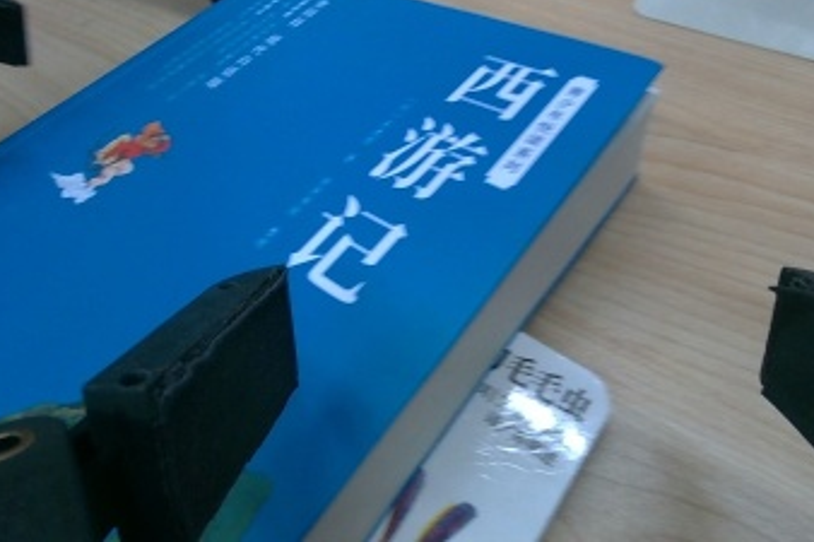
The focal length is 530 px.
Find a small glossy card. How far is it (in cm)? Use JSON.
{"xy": [514, 444], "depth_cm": 12.8}
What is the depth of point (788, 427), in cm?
13.4
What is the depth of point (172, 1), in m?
0.30
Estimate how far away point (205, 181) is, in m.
0.14
